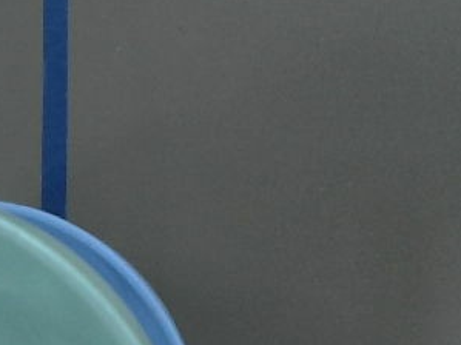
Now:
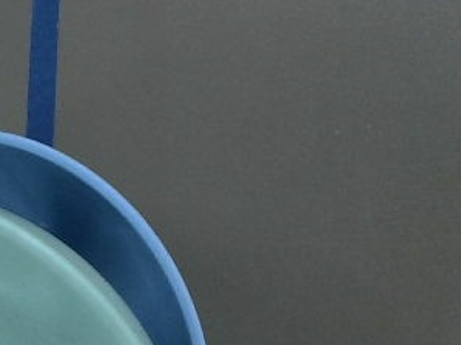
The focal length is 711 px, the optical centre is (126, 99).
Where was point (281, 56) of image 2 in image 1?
[268, 121]
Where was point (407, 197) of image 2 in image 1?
[386, 248]
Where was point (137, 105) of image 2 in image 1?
[140, 167]
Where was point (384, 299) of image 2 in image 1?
[368, 341]
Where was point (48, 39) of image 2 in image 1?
[58, 108]
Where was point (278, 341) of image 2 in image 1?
out of view
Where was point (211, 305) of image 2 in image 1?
out of view
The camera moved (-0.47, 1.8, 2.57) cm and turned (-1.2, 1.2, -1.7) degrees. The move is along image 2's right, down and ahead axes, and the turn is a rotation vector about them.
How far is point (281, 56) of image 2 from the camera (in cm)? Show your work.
In image 1: (268, 121)
Lens distortion: small
With the camera's turn undone = (268, 121) rotated by (1.2, -1.2, 1.7) degrees = (252, 110)
Shift in y = 110 - 56 = 54 px
Pixels from centre = 110 - 99 = 11 px
Depth = (focal length * move down - pixels from centre * move ahead) / shift = (711 * 1.8 - 11 * 2.57) / 54 = (1279.8 - 28.27) / 54 = 1251.53 / 54 = 23.2 cm
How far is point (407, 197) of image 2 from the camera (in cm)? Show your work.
In image 1: (386, 248)
Lens distortion: small
With the camera's turn undone = (386, 248) rotated by (1.2, -1.2, 1.7) degrees = (364, 239)
Shift in x = 364 - 407 = -43 px
Pixels from centre = 364 - 126 = 238 px
Depth = (focal length * move right - pixels from centre * move ahead) / shift = (711 * (-0.47) - 238 * 2.57) / (-43) = (-334.17 - 611.66) / (-43) = -945.83 / (-43) = 22.0 cm
